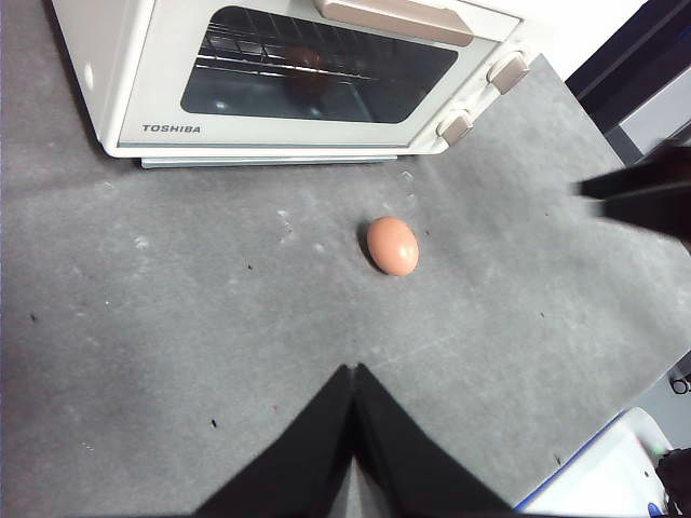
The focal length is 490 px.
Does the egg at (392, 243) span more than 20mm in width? Yep
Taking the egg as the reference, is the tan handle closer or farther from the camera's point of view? Closer
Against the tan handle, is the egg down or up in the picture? Down
